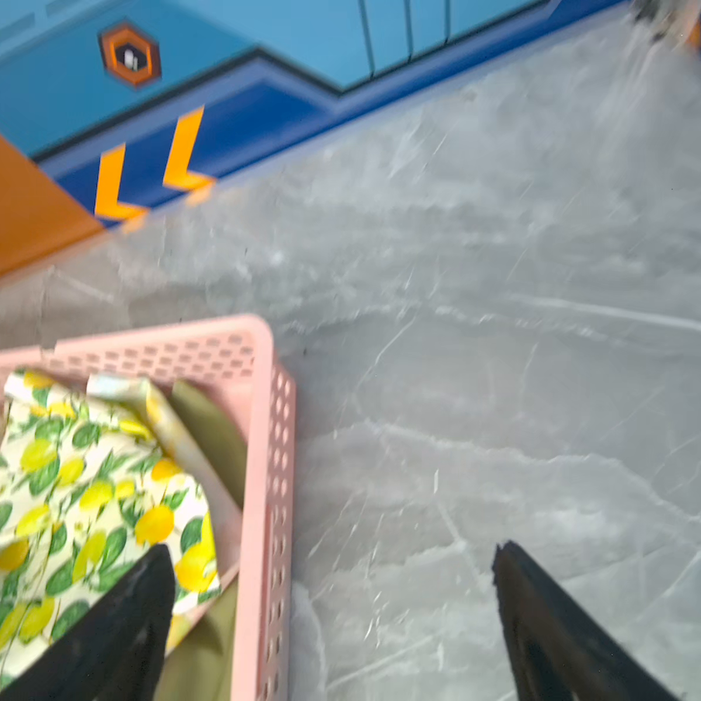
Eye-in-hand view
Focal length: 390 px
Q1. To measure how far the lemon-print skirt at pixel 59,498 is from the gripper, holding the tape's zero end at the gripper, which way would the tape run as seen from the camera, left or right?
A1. left

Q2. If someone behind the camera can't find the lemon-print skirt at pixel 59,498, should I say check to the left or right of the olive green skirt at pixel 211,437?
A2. left

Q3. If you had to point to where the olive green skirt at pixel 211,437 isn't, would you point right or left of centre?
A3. right

